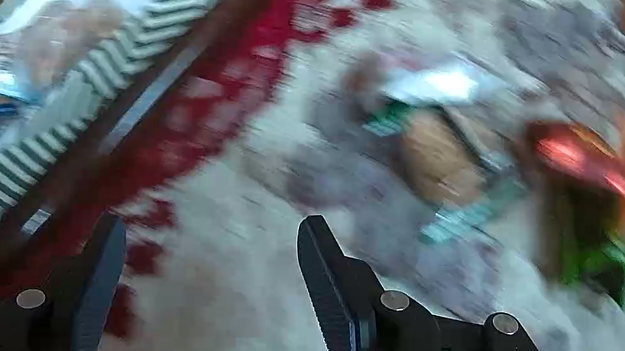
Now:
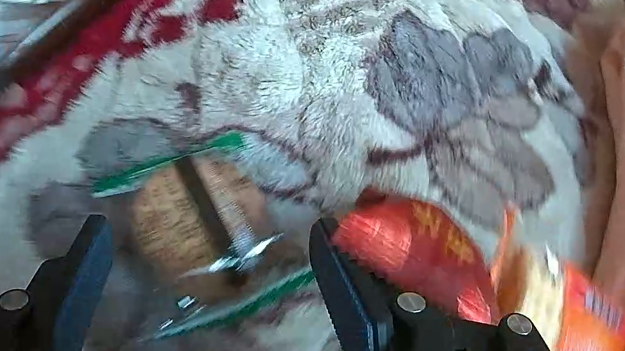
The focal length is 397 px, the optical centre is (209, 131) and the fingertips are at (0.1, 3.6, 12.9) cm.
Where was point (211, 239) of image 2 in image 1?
[466, 156]
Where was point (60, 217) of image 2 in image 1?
[319, 173]
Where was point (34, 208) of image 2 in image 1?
[293, 167]
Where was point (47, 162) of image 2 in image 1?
[279, 131]
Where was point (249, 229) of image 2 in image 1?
[486, 148]
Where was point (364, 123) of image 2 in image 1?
[511, 76]
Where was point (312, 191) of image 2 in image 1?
[495, 125]
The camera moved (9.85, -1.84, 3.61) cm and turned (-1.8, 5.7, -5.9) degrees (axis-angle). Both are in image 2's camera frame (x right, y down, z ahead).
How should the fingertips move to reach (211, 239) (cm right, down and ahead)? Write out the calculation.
In image 1: (466, 156)
Lens distortion: too large to triangulate
Depth ≈ 12.8 cm
Right of the camera = (x - centre x) · depth / focal length = (211 - 209) · 12.8 / 397 = 0.1 cm
Down from the camera = (y - centre y) · depth / focal length = (239 - 131) · 12.8 / 397 = 3.5 cm
From the fingertips = (right, down, depth) - fingertips = (0.1, 3.5, 12.8) - (0.1, 3.6, 12.9) = (0.0, -0.1, -0.1) cm
If I closed now, would that point be between the fingertips? yes
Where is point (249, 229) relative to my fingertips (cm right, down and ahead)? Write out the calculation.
In image 1: (486, 148)
Lens distortion: too large to triangulate
Depth ≈ 13.0 cm
Right of the camera = (x - centre x) · depth / focal length = (249 - 209) · 13.0 / 397 = 1.3 cm
Down from the camera = (y - centre y) · depth / focal length = (229 - 131) · 13.0 / 397 = 3.2 cm
From the fingertips = (right, down, depth) - fingertips = (1.3, 3.2, 13.0) - (0.1, 3.6, 12.9) = (1.2, -0.4, 0.1) cm
If I closed now, would that point be between the fingertips? yes
